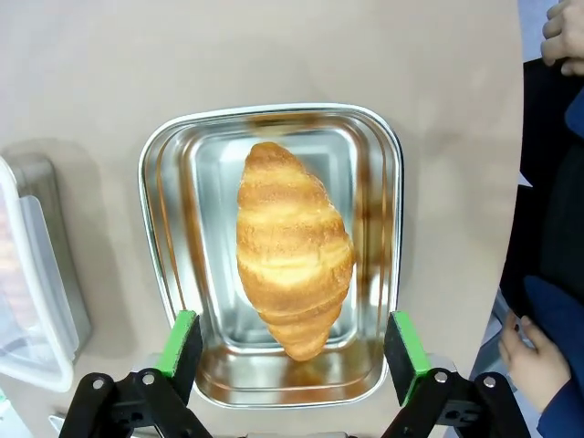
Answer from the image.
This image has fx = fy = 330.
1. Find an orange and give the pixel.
Orange not found.
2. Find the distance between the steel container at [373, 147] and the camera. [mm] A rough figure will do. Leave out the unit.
167
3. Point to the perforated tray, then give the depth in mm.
Not found.
